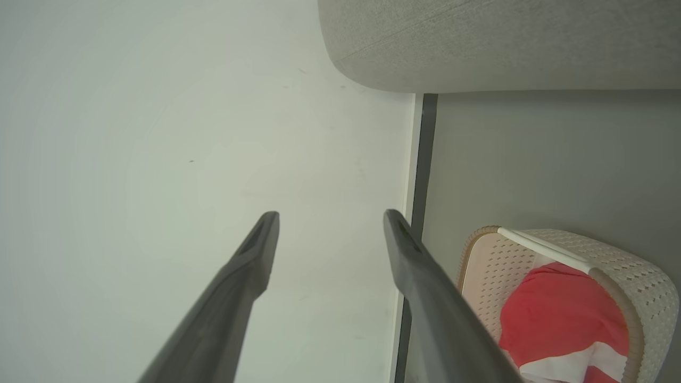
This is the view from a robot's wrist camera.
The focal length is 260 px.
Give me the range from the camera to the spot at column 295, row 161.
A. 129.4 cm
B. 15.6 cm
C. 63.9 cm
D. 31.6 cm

C. 63.9 cm

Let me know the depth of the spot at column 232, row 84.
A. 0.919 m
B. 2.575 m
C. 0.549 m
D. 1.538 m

C. 0.549 m

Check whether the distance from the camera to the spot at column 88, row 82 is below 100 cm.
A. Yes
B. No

A. Yes

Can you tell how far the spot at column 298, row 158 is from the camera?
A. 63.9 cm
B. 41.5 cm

A. 63.9 cm

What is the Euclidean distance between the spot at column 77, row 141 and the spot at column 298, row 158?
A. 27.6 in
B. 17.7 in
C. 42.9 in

B. 17.7 in

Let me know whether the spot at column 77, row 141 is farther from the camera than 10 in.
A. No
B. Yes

B. Yes

